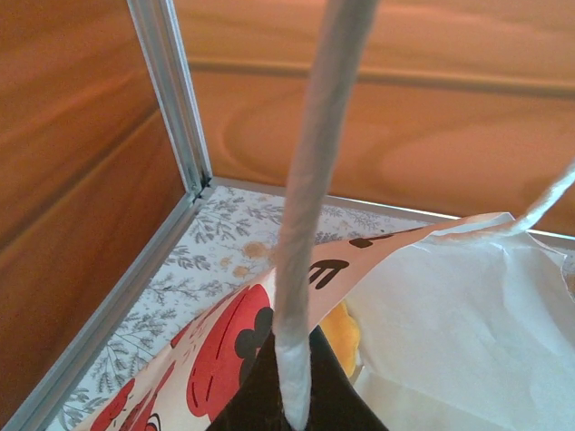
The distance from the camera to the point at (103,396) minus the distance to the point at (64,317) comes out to -69 millimetres.
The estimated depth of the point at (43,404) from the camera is 345 millimetres.
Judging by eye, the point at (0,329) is 342 millimetres from the camera.
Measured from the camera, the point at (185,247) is 482 millimetres away.
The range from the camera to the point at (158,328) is 397 millimetres.
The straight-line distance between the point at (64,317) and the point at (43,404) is 98 millimetres.
